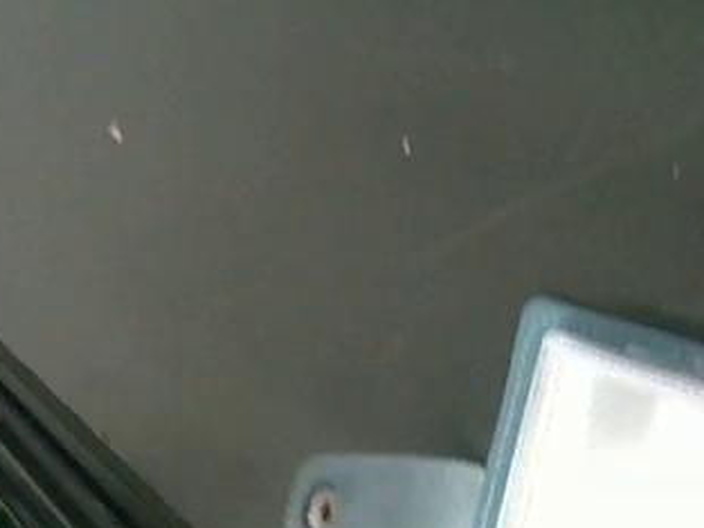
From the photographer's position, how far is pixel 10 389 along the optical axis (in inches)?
16.42

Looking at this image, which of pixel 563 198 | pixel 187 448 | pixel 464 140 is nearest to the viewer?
pixel 563 198

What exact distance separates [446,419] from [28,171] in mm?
265

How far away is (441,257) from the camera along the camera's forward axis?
214 mm

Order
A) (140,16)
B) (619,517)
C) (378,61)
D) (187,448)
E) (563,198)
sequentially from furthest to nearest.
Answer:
(140,16), (187,448), (378,61), (563,198), (619,517)

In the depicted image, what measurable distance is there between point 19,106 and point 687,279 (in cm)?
33.7

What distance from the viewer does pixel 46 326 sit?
1.247ft

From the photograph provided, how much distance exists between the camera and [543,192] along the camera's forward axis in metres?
0.193

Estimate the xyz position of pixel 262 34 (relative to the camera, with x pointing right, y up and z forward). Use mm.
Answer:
(-26, 69, 278)

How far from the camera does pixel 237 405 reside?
27.3cm

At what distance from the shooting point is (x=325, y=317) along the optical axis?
0.245 metres

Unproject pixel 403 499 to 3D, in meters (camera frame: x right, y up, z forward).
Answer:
(0.011, -0.051, 0.187)

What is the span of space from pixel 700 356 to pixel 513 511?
0.049m

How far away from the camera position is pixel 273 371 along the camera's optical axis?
26.1 cm

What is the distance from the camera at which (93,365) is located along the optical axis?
13.64 inches

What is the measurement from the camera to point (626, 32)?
0.592 ft

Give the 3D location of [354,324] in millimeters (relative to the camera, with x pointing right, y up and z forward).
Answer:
(1, -16, 236)

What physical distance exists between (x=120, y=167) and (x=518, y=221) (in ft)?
0.621

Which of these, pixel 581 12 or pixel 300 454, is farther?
pixel 300 454

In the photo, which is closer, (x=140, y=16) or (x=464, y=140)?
(x=464, y=140)

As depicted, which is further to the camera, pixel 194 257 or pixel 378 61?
pixel 194 257

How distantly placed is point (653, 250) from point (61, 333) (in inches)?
10.49

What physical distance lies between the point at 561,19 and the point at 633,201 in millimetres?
46
